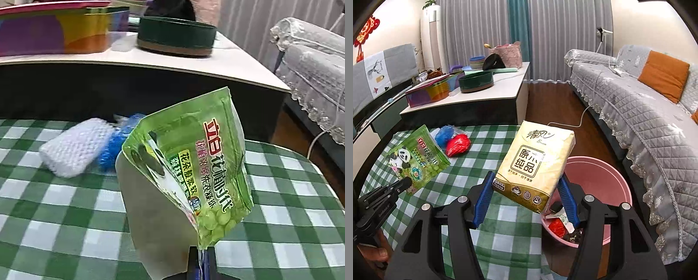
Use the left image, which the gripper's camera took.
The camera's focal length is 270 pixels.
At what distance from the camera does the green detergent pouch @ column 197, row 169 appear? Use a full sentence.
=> From the viewpoint of this photo, the green detergent pouch @ column 197, row 169 is 16.2 cm away.
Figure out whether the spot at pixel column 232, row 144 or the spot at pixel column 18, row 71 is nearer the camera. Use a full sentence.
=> The nearer to the camera, of the spot at pixel column 18, row 71 and the spot at pixel column 232, row 144, is the spot at pixel column 232, row 144.
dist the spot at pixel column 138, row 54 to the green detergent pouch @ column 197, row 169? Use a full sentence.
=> Going straight from the spot at pixel column 138, row 54 to the green detergent pouch @ column 197, row 169 covers 30.9 cm.
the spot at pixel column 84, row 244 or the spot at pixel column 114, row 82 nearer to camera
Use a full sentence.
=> Of the spot at pixel column 114, row 82 and the spot at pixel column 84, row 244, the one nearer the lens is the spot at pixel column 84, row 244.
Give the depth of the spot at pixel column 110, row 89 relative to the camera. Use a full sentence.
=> Relative to the camera, the spot at pixel column 110, row 89 sits at a depth of 38.2 cm.
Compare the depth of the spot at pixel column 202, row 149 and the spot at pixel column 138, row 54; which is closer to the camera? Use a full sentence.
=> Of the spot at pixel column 202, row 149 and the spot at pixel column 138, row 54, nearest the camera position is the spot at pixel column 202, row 149.
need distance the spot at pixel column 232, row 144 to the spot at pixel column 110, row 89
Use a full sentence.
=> Measured point to point, the spot at pixel column 232, row 144 and the spot at pixel column 110, row 89 are 25.7 cm apart.
